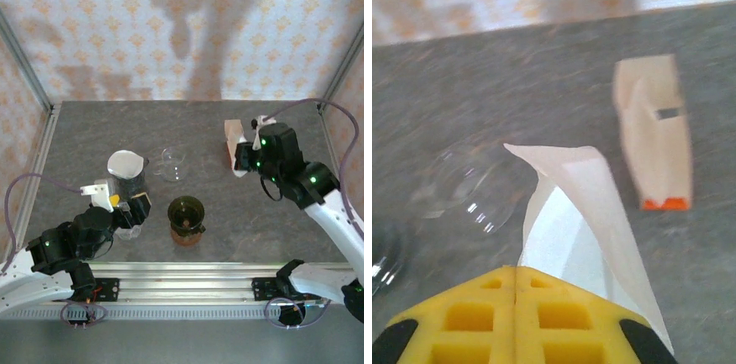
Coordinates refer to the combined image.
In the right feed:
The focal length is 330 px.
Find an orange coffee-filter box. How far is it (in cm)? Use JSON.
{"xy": [653, 133], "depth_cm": 34.1}
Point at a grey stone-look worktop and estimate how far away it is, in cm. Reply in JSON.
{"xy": [455, 85], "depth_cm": 61.2}
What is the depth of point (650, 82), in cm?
34.2
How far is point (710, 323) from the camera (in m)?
0.331
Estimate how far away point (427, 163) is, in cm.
54.5
